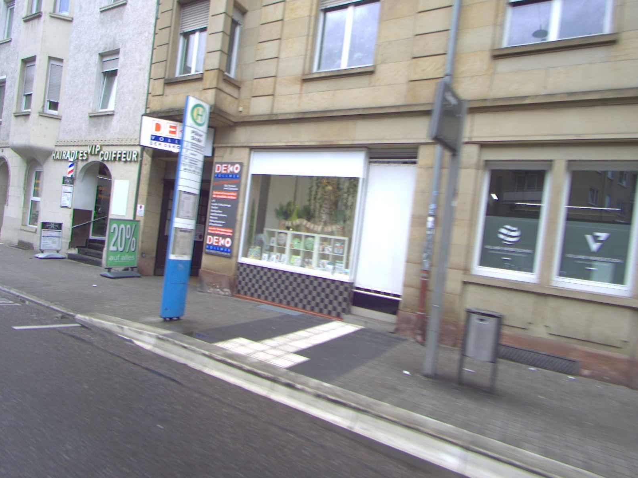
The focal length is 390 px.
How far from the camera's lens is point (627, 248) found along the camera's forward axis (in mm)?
5858

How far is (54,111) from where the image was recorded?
13.6 metres

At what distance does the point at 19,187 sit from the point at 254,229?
441 inches

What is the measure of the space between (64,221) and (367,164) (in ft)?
35.2

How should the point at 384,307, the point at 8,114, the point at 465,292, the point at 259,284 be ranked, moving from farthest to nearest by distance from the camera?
the point at 8,114 > the point at 259,284 > the point at 384,307 > the point at 465,292

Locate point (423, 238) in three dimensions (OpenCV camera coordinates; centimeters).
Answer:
(184, 0, 699)

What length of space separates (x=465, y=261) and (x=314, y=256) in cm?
356

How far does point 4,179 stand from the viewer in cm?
1629

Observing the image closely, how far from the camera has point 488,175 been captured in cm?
683

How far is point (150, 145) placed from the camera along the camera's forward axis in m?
9.36

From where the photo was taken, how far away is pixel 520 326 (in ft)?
20.3

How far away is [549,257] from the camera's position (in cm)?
606

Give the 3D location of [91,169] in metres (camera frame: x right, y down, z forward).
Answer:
(-7.64, -2.24, 13.13)

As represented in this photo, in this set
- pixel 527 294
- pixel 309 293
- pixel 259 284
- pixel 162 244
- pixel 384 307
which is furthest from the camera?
pixel 162 244

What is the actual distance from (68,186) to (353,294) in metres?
10.7

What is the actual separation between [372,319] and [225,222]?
4144 mm

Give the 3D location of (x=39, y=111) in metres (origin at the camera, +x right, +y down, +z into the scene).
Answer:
(-9.51, -4.18, 13.33)

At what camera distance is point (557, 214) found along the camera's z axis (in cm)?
607

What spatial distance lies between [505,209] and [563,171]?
4.99 meters

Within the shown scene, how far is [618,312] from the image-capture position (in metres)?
5.59

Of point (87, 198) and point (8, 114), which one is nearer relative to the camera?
point (87, 198)

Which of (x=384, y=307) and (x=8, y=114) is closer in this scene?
(x=384, y=307)

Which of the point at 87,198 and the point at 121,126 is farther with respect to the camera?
the point at 87,198
